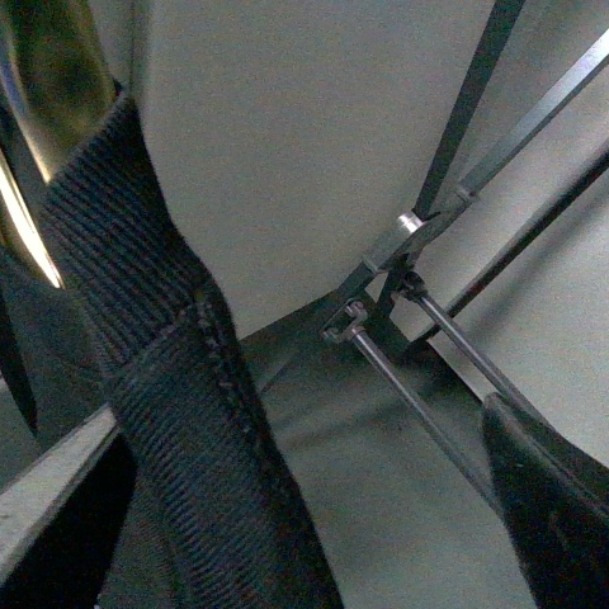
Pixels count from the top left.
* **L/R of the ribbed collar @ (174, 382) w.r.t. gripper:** left
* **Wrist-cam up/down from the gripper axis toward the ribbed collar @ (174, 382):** up
